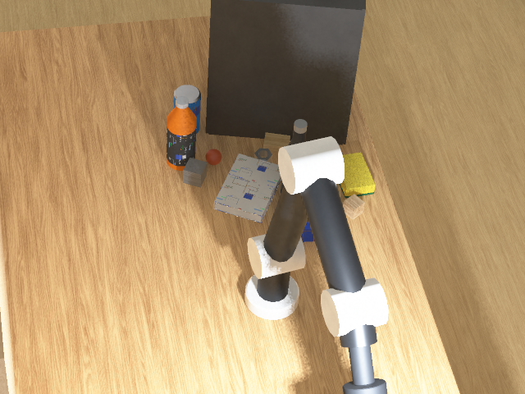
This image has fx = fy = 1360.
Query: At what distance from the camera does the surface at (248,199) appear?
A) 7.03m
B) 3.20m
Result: B
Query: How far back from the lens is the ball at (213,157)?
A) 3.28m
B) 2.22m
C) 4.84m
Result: A
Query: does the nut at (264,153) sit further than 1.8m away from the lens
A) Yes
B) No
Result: A
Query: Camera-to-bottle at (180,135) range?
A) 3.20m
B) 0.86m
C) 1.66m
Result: A
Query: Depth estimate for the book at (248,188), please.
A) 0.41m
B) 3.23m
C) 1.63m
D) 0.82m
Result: B
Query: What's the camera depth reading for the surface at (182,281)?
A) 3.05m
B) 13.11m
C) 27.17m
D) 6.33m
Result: A
